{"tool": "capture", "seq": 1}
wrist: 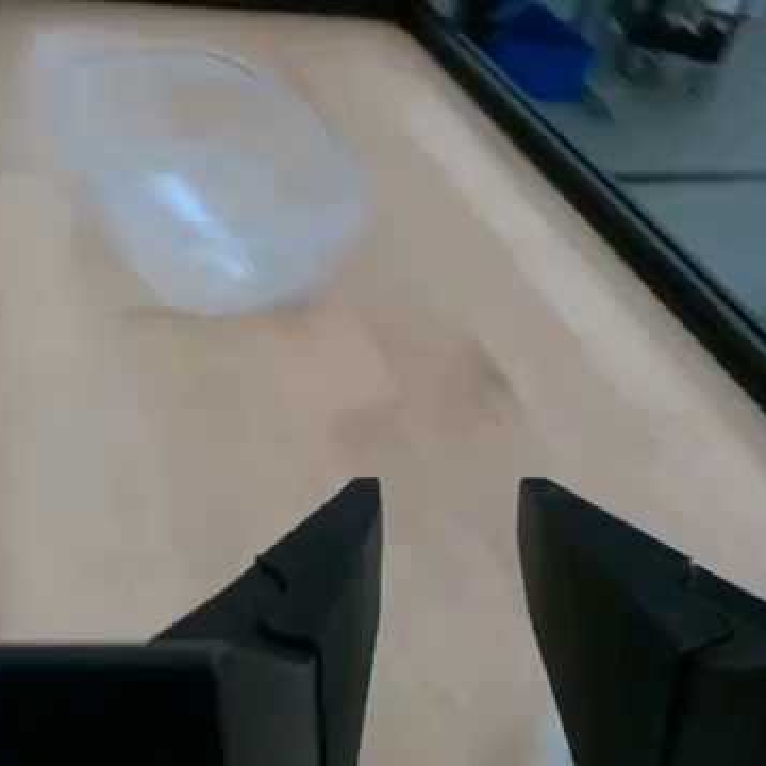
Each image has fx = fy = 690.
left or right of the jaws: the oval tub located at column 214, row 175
left
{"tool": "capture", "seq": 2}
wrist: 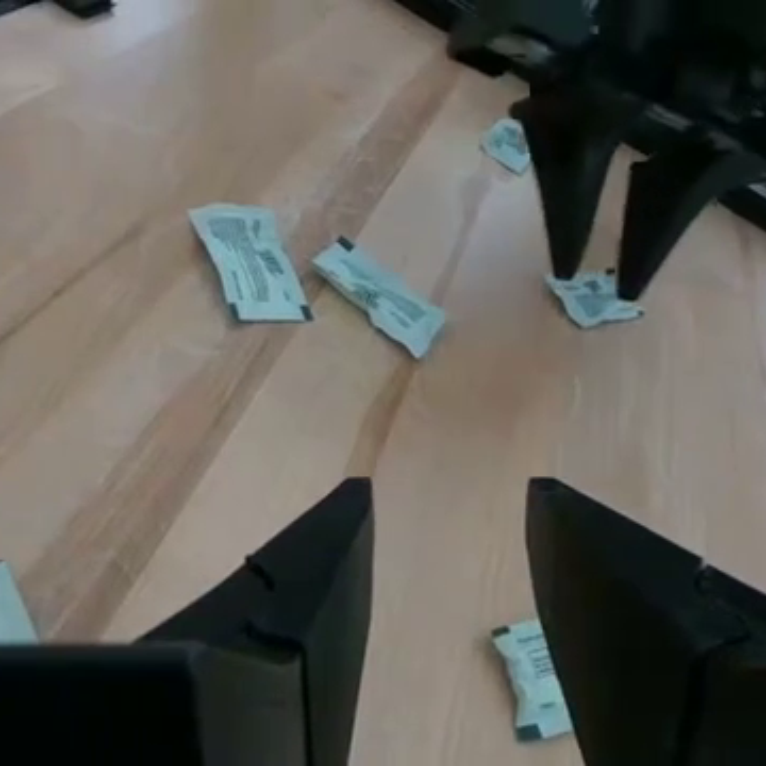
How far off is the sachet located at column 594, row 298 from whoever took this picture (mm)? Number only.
362
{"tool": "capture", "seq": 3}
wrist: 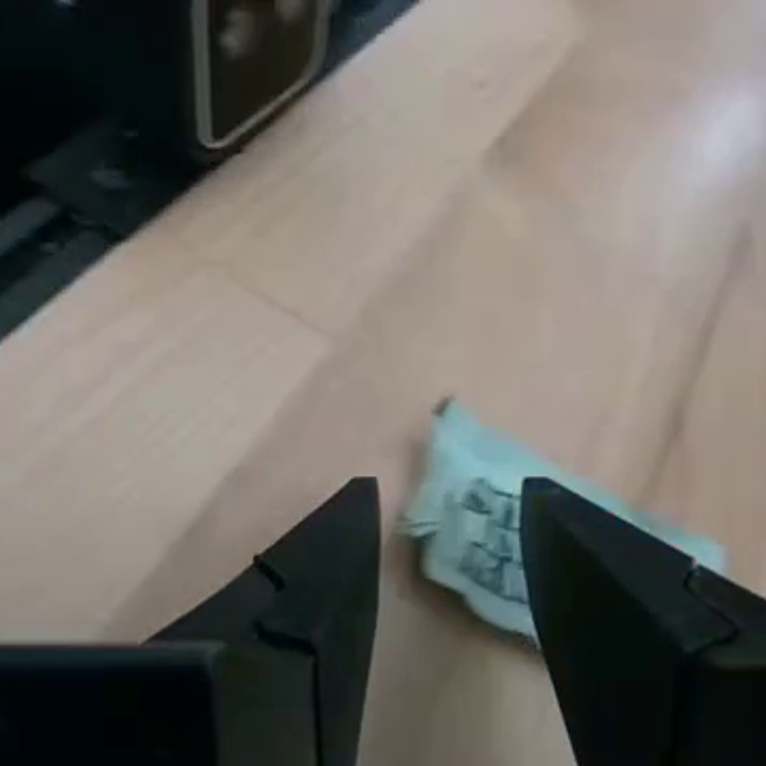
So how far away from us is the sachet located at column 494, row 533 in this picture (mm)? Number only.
114
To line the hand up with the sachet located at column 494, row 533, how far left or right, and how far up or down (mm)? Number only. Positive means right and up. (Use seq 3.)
[8, -7]
